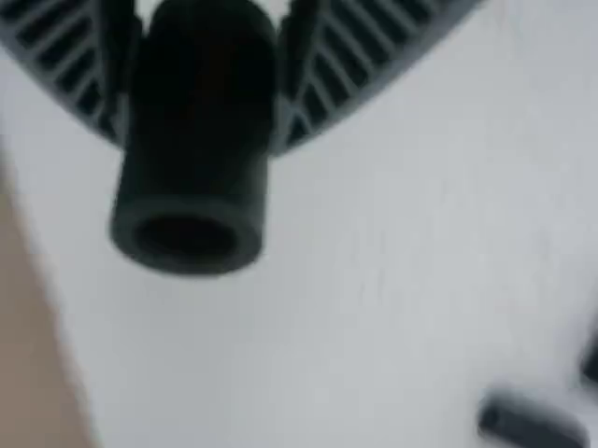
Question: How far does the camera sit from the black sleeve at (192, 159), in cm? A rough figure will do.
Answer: 5cm.

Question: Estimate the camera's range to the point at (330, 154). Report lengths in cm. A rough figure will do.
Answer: 31cm.

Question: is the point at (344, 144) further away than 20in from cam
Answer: No.

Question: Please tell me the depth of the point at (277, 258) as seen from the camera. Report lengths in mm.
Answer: 285mm.

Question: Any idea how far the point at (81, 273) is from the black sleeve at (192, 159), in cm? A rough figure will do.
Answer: 27cm.

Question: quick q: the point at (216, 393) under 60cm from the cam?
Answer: Yes.

